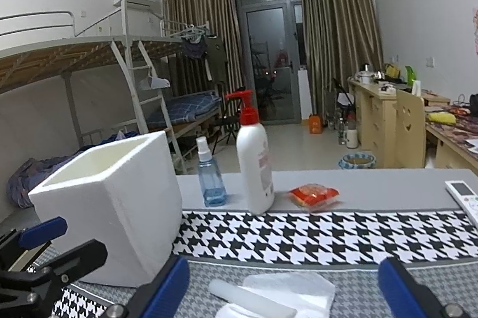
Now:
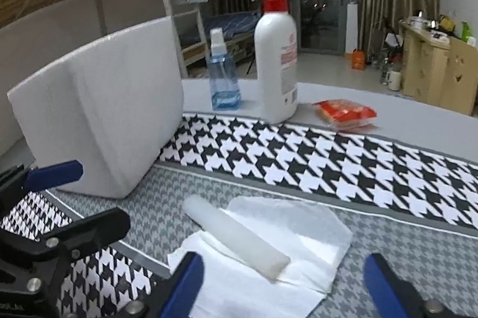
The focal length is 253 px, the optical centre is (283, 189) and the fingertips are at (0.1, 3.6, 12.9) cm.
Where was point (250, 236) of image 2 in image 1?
[264, 300]
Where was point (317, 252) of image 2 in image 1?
[314, 302]
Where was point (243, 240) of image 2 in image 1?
[261, 304]
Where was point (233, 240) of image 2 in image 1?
[253, 306]
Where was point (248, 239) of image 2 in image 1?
[264, 303]
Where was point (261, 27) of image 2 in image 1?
[241, 139]
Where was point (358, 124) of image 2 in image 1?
[326, 203]
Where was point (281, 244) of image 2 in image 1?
[288, 302]
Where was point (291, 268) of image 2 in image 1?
[299, 316]
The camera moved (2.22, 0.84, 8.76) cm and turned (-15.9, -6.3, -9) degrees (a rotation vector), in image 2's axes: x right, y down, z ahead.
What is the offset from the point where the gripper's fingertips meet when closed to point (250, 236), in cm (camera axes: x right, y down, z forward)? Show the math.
In image 1: (264, 300)
Lens distortion: small
Corrected for the turn = (264, 300) rotated by (15.9, 6.3, 9) degrees = (282, 222)
Disparity in x = 282 − 250 = 32 px
Pixels from centre = 282 − 283 = -1 px
Depth = (focal length × move right − pixels from centre × move ahead) ÷ disparity = (253 × 2.22 − (-1) × 8.76) ÷ 32 = (561.66 − (-8.76)) ÷ 32 = 570.42 ÷ 32 = 17.8 cm
Right of the camera = (x − centre x) × depth ÷ focal length = (250 − 283) × 17.8 ÷ 253 = -2.3 cm
Down from the camera = (y − centre y) × depth ÷ focal length = (236 − 189) × 17.8 ÷ 253 = 3.3 cm
From the fingertips = (right, down, depth) − fingertips = (-2.3, 3.3, 17.8) − (0.1, 3.6, 12.9) = (-2.4, -0.3, 4.9) cm
If I closed now, would that point be between the fingertips? no
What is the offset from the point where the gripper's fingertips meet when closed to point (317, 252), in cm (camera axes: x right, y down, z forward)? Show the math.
In image 1: (314, 302)
Lens distortion: too large to triangulate
Depth ≈ 17.5 cm
Right of the camera ≈ 2.4 cm
Down from the camera ≈ 4.5 cm
From the fingertips = (right, down, depth) − fingertips = (2.4, 4.5, 17.5) − (0.1, 3.6, 12.9) = (2.3, 0.9, 4.6) cm
If I closed now, would that point be between the fingertips? no
